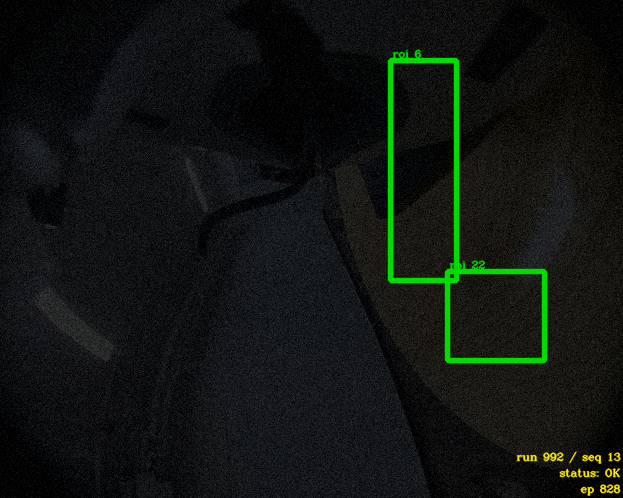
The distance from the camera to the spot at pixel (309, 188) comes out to 15 feet.
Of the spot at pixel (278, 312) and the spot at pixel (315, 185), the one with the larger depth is the spot at pixel (315, 185).
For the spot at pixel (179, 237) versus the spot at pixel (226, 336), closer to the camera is the spot at pixel (226, 336).
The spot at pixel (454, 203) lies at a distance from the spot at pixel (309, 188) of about 15 feet.
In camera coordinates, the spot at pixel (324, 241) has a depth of 13 feet.
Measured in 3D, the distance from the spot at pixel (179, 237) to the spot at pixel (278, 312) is 11 feet.
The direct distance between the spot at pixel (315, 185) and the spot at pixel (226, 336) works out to 14 feet.
